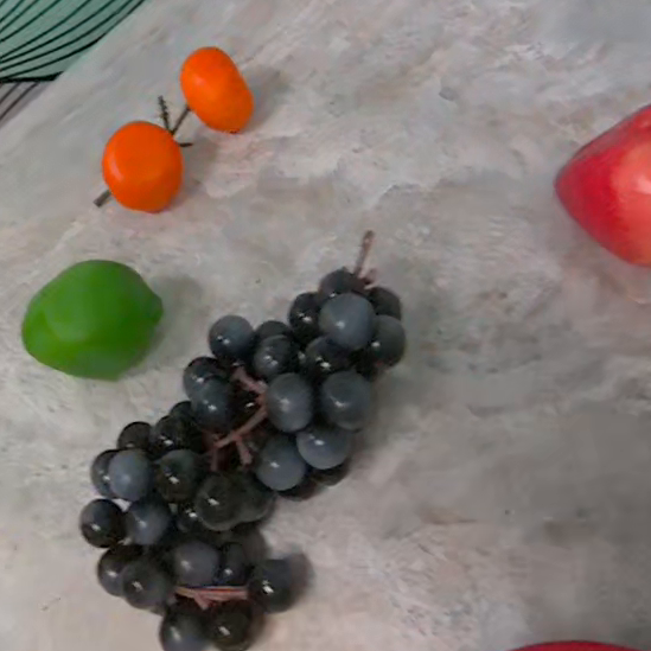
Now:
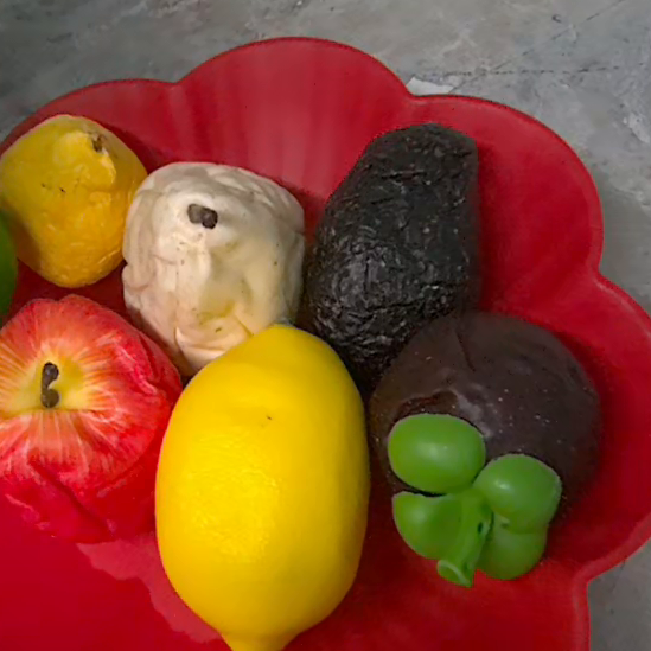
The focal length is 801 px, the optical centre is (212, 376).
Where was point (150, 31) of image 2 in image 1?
[618, 434]
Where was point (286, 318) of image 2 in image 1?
out of view
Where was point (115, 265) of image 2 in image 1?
out of view
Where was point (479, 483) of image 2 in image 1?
out of view
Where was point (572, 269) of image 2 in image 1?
out of view
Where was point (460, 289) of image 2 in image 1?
out of view
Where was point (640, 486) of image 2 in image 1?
out of view
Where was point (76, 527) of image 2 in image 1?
out of view
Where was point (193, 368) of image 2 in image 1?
out of view
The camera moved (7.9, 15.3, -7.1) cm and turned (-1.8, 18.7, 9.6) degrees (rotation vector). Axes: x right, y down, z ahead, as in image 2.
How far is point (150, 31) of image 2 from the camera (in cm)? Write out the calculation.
Same point in image 1: (618, 434)
Lens distortion: small, but non-square pixels can throw off triangulation
Depth ≈ 39.7 cm
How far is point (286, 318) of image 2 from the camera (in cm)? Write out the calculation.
Same point in image 1: out of view, so can't triangulate
Depth ≈ 25.2 cm
